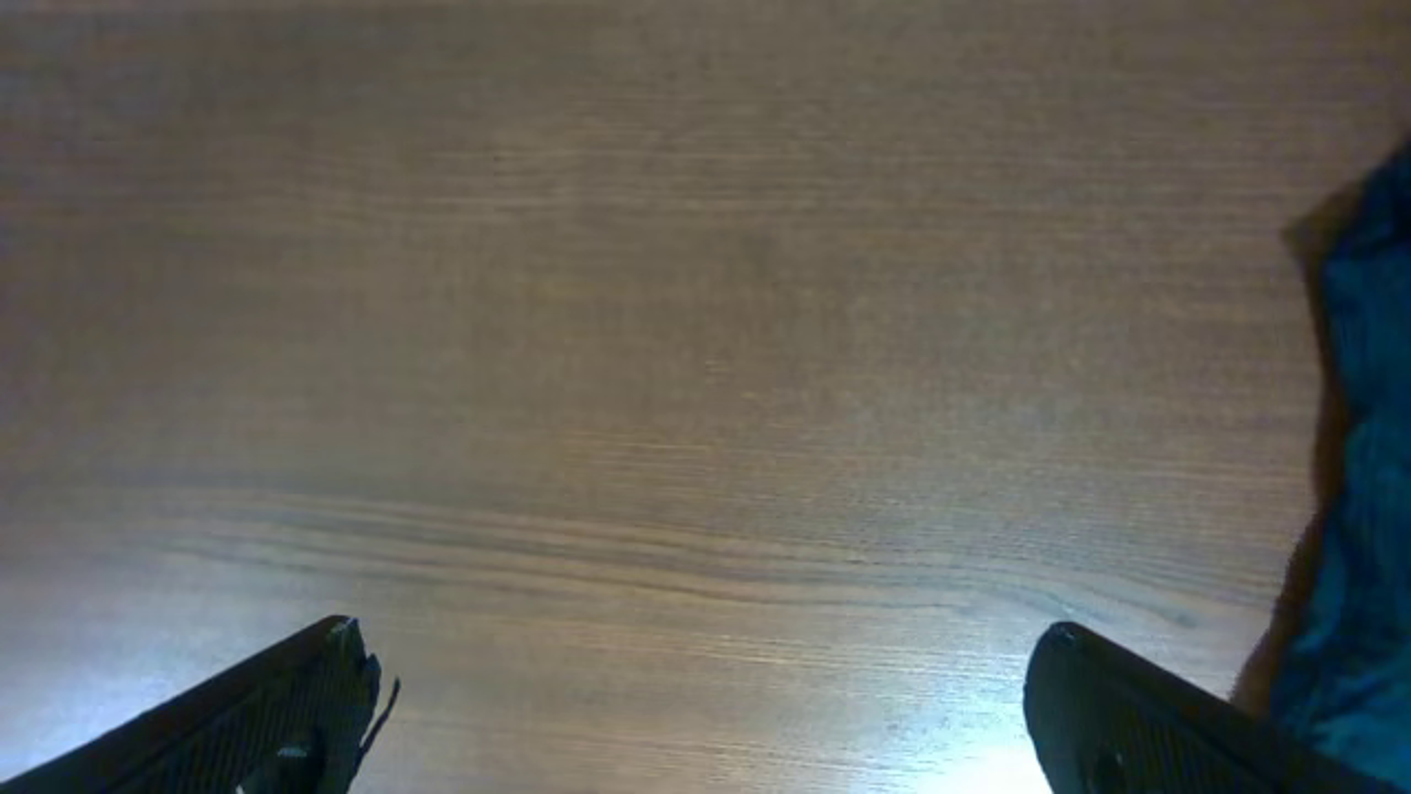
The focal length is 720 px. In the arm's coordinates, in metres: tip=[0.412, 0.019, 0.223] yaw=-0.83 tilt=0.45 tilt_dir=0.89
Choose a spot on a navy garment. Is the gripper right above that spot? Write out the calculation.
Navy garment: at (1339, 704)
Spot straight below the gripper: (738, 478)
Offset right in the picture ≈ 0.240 m
Offset up in the picture ≈ -0.086 m
Picture right, in the arm's axes = (cos(yaw), sin(yaw)) = (cos(-0.83), sin(-0.83)) = (0.675, -0.738)
Picture up, in the arm's axes = (-sin(yaw), cos(yaw)) = (0.738, 0.675)
Move = offset right × picture right + offset up × picture up = 0.240 × (0.675, -0.738) + (-0.086) × (0.738, 0.675) = (0.099, -0.235) m
Target = tip + move = (0.412, 0.019) + (0.099, -0.235) = (0.511, -0.216) m
Length of the move = √(0.099² + (-0.235)²) = 0.255 m
Lined up (within 0.02 m)? 0.255 ≥ 0.02, so no
